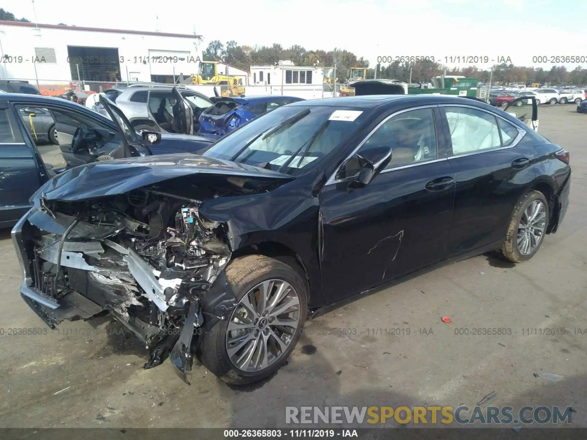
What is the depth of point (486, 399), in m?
2.756
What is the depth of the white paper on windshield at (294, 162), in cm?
330.3
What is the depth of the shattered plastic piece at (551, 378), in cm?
296.3
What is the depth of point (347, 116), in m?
3.504
